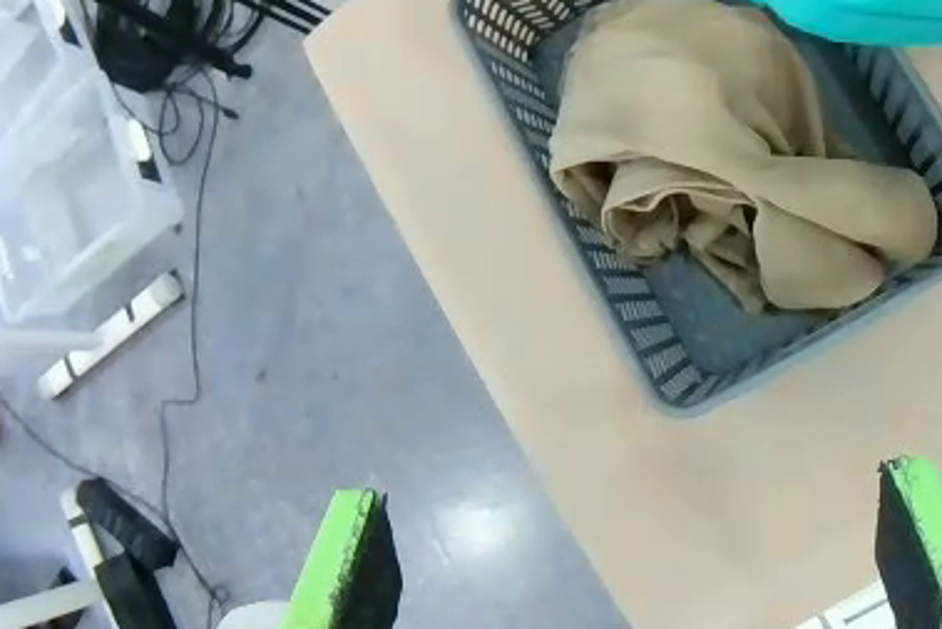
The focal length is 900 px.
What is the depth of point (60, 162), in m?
1.83
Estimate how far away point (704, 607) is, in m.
0.60
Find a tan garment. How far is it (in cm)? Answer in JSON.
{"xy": [689, 133], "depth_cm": 45.5}
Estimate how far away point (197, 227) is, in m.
1.77
